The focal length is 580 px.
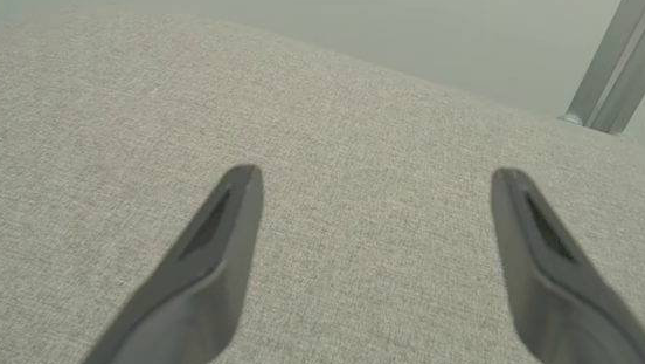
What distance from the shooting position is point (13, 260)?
237mm

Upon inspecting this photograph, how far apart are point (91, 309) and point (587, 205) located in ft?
0.874

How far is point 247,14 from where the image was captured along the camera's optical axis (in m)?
0.779

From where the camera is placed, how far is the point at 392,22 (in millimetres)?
737

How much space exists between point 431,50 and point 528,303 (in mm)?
700

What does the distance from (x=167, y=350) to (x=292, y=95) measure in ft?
1.016

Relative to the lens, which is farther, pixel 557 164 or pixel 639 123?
pixel 639 123

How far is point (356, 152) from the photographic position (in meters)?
0.331

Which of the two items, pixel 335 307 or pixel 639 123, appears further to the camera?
pixel 639 123

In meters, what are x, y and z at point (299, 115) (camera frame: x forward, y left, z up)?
(0.353, 0.014, 0.042)

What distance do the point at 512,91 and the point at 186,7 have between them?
1.512 feet

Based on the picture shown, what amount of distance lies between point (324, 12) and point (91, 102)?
1.560ft

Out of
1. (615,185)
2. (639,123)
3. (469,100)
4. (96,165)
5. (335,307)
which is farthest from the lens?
(639,123)

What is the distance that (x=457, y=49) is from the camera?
0.736m

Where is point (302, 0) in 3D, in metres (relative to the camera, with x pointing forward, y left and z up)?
(0.749, 0.027, 0.240)

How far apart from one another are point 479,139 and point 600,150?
0.102 m

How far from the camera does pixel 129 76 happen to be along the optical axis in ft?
1.188

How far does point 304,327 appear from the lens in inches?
9.13

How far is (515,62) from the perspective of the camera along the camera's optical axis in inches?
28.59

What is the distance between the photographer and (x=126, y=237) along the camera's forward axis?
255 millimetres

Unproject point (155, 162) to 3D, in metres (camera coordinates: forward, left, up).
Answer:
(0.297, 0.084, 0.011)

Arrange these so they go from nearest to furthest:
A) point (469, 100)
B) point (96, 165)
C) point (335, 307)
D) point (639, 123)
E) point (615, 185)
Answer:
1. point (335, 307)
2. point (96, 165)
3. point (615, 185)
4. point (469, 100)
5. point (639, 123)

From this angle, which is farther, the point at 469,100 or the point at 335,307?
the point at 469,100
